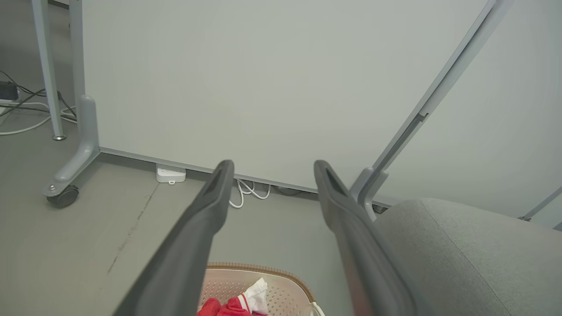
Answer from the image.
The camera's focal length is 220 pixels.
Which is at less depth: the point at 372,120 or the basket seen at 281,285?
the basket seen at 281,285
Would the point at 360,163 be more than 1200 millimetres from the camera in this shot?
no
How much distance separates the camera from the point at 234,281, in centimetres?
45.0 centimetres
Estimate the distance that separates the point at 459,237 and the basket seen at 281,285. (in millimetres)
409 millimetres
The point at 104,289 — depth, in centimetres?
44.6 centimetres
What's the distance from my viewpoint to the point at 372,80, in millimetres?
652 millimetres
